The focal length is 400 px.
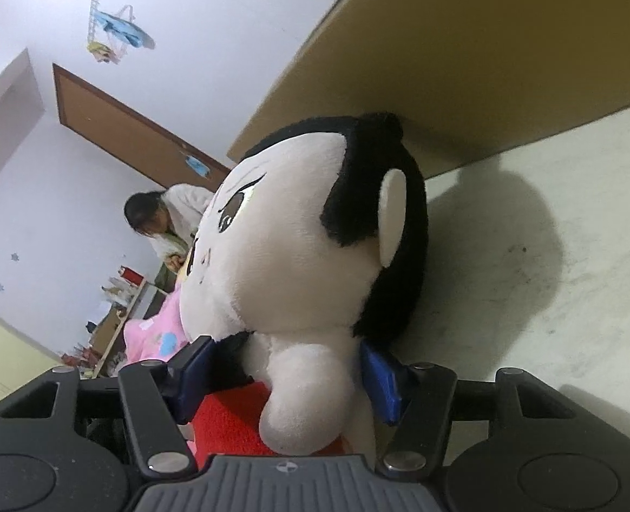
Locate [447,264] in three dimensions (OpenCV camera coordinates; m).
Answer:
(0.060, 0.004, 0.178)

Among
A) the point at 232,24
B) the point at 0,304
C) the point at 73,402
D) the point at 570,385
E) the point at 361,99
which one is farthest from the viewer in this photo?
the point at 0,304

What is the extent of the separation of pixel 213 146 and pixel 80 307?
1.486 meters

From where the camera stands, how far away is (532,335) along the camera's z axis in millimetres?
117

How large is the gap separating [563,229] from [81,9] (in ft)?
7.450

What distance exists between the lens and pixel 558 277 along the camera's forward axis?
0.118 metres

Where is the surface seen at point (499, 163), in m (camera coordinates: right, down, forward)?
(0.089, -0.043, 0.176)

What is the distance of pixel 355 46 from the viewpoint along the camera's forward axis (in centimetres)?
15.6

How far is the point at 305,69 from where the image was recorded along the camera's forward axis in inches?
7.21

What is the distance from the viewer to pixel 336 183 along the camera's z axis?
0.428 feet

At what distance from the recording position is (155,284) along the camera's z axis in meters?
2.583

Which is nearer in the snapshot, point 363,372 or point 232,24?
point 363,372

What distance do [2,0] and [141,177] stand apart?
1749 mm

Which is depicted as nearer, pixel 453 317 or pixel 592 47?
pixel 592 47

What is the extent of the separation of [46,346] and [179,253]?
4.722 feet

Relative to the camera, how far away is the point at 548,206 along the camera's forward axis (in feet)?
0.446

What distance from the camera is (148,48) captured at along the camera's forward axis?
5.583 feet

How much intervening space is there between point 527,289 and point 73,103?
298.8 cm

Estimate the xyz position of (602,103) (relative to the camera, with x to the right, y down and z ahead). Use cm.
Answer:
(11.3, -5.7, 11.9)

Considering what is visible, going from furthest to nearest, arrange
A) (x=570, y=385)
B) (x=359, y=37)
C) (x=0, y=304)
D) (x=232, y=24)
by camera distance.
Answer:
(x=0, y=304), (x=232, y=24), (x=359, y=37), (x=570, y=385)

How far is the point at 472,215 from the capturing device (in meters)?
0.178

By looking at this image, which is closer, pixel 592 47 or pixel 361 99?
pixel 592 47

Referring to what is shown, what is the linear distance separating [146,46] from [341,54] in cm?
198.4
